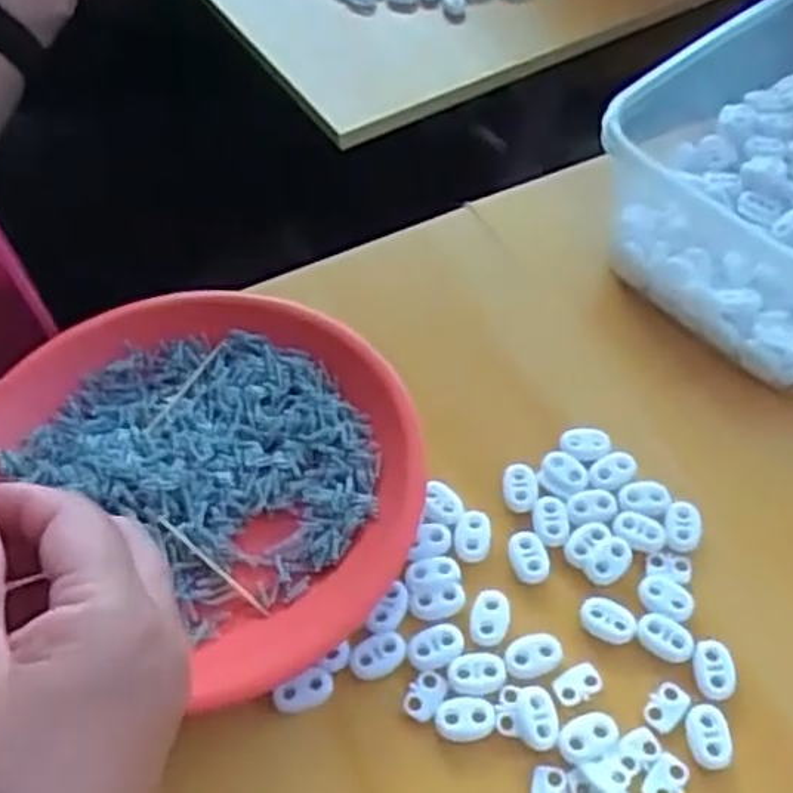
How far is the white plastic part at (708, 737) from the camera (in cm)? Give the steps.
Edge pixels: (700, 703), (718, 770)
Actual size ~ 2.6 cm
Apparent size = sqrt((718 - 700)**2 + (770 - 703)**2) = 69 px
Focal length ~ 910 px
Depth = focal length * actual size / apparent size = 910 * 2.6 / 69 = 34.3 cm
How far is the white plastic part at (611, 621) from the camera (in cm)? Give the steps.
Edge pixels: (580, 621), (636, 621)
Actual size ~ 2.2 cm
Apparent size = 636 - 580 = 56 px
Depth = focal length * actual size / apparent size = 910 * 2.2 / 56 = 35.8 cm
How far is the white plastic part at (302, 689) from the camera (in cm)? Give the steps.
Edge pixels: (275, 708), (332, 674)
Actual size ~ 2.5 cm
Apparent size = sqrt((332 - 275)**2 + (708 - 674)**2) = 66 px
Depth = focal length * actual size / apparent size = 910 * 2.5 / 66 = 34.5 cm
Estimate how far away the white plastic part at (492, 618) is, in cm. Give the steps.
Edge pixels: (489, 589), (489, 647)
Actual size ~ 2.3 cm
Apparent size = 647 - 589 = 58 px
Depth = focal length * actual size / apparent size = 910 * 2.3 / 58 = 36.1 cm
